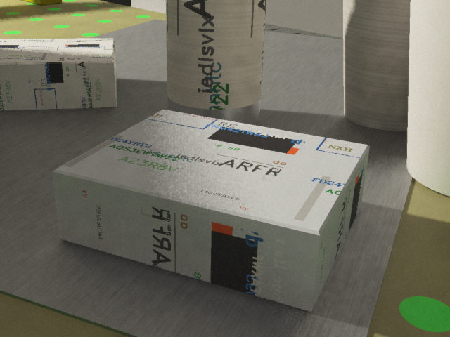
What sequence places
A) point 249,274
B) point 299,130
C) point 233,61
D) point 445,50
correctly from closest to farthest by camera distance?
point 249,274 → point 445,50 → point 233,61 → point 299,130

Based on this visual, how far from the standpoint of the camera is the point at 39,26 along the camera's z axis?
0.577 m

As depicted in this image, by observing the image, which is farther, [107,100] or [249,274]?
[107,100]

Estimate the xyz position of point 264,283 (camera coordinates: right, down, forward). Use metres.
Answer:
(0.012, 0.035, 0.169)

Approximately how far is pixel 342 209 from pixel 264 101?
183 millimetres

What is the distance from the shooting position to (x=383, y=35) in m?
0.290

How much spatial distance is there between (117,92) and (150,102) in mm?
32

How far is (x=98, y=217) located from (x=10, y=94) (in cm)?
16.9

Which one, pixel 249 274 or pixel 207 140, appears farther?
pixel 207 140

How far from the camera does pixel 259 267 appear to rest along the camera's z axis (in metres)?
0.167

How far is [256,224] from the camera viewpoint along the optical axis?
16.2 centimetres

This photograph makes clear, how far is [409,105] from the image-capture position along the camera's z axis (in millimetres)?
251

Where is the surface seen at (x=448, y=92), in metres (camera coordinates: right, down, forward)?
(0.089, -0.031, 0.222)

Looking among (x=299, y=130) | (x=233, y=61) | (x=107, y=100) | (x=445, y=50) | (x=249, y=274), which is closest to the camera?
(x=249, y=274)

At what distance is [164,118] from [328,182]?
8.5 centimetres

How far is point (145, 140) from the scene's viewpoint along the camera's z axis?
8.46 inches

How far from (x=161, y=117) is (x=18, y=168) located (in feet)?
0.236

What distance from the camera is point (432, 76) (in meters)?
0.226

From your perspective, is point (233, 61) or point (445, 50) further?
point (233, 61)

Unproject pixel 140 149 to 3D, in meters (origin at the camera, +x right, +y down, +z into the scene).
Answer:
(-0.031, -0.007, 0.206)

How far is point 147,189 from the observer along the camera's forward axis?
176 mm

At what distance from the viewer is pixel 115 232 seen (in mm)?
186

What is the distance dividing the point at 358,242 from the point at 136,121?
0.526ft
